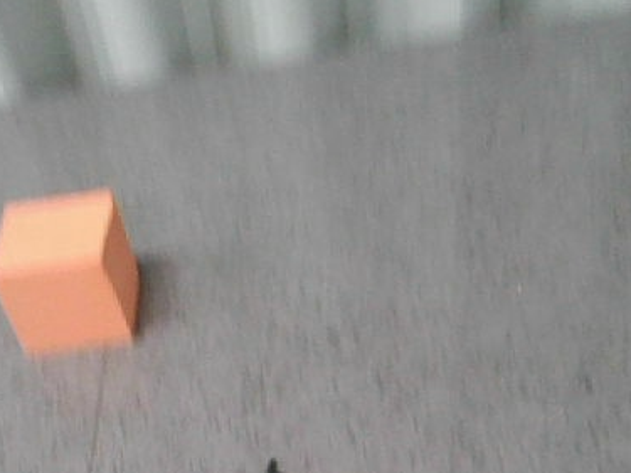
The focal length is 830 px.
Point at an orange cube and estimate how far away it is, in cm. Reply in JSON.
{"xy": [63, 270], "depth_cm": 41.9}
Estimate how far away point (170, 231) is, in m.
0.527
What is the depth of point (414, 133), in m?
0.573
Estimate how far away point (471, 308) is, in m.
0.437
